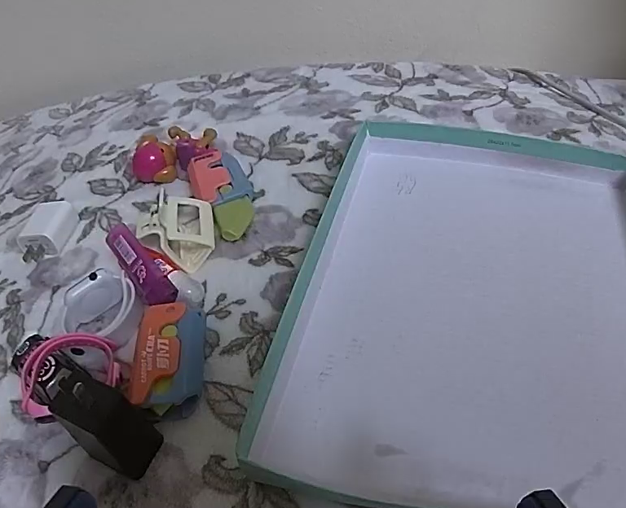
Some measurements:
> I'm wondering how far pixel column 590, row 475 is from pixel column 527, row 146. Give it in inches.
Approximately 10.3 in.
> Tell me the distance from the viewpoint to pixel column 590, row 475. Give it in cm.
Maybe 20.4 cm.
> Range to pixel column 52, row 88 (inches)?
Looks like 26.3 in.
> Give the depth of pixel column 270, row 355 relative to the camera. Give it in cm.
The depth is 25.4 cm.
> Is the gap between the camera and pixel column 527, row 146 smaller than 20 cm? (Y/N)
N
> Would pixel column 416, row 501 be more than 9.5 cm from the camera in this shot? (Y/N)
Y
